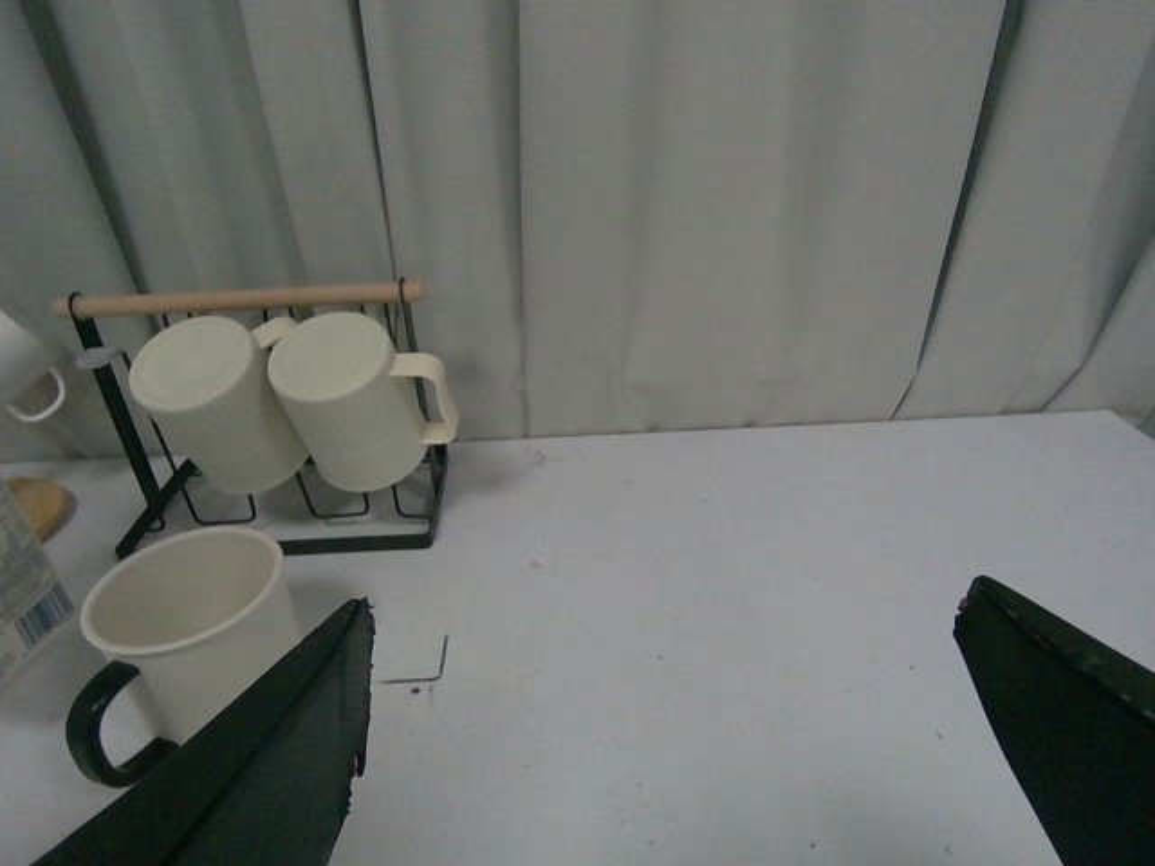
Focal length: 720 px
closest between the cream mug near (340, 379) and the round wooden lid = The cream mug
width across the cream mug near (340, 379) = 9 centimeters
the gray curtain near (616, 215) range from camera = 51 centimeters
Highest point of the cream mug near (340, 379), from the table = 17 centimeters
